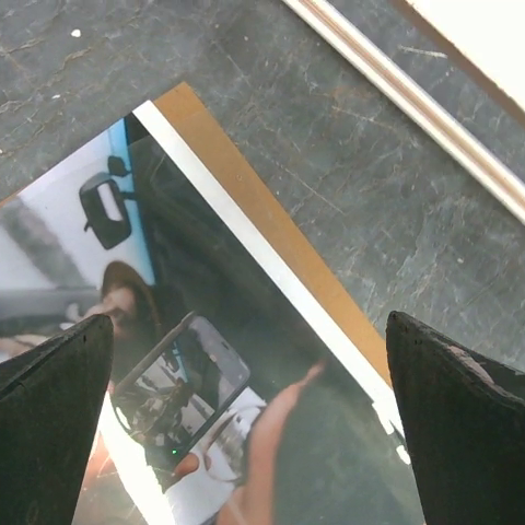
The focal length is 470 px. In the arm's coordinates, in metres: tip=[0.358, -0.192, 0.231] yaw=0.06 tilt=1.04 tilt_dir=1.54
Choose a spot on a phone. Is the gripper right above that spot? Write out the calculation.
Phone: pixel (176, 393)
Spot straight below the gripper: (208, 330)
Gap right in the picture ≈ -0.024 m
Gap up in the picture ≈ -0.046 m
Picture right, in the arm's axes = (cos(yaw), sin(yaw)) = (cos(0.06), sin(0.06)) = (0.998, 0.060)
Picture up, in the arm's axes = (-sin(yaw), cos(yaw)) = (-0.060, 0.998)
Move = gap right × picture right + gap up × picture up = -0.024 × (0.998, 0.060) + (-0.046) × (-0.060, 0.998) = (-0.021, -0.047) m
Target = tip + move = (0.358, -0.192) + (-0.021, -0.047) = (0.337, -0.239) m
Length of the move = √((-0.021)² + (-0.047)²) = 0.051 m
Lined up (within 0.02 m)? 0.051 ≥ 0.02, so no
